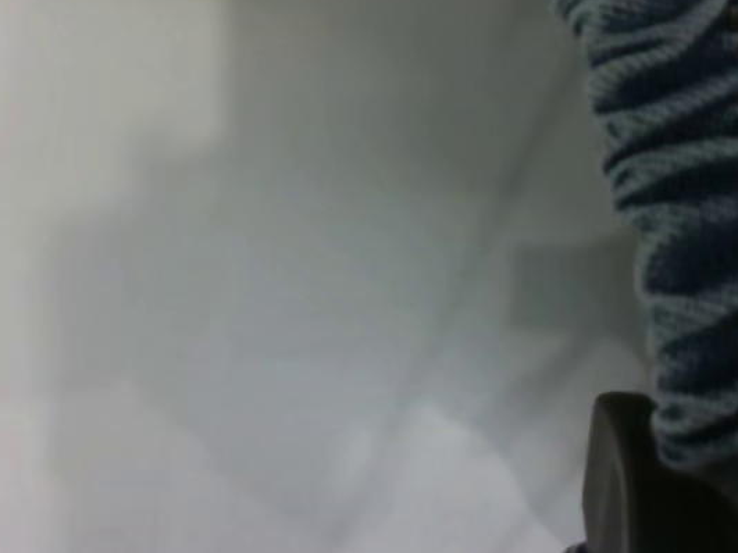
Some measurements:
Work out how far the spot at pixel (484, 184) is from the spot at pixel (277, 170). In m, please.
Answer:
about 0.049 m
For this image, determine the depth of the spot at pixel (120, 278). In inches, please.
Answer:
about 7.6 in
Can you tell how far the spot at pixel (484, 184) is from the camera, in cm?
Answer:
about 19.9 cm
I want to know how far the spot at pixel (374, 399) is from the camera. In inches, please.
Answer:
about 8.4 in
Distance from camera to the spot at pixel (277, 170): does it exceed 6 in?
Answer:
yes
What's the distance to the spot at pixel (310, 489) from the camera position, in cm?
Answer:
about 21.9 cm
